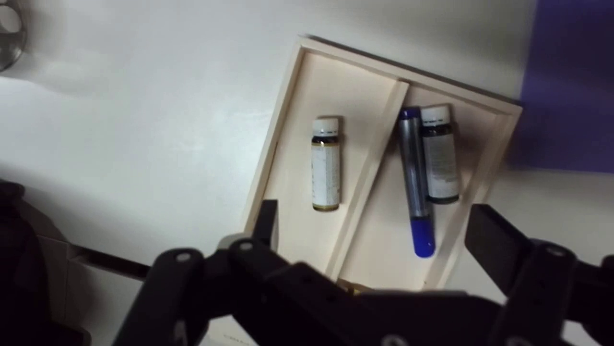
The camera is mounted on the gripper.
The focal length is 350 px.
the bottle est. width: 25 mm
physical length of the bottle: 80 mm
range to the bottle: 283 mm
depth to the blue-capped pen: 293 mm
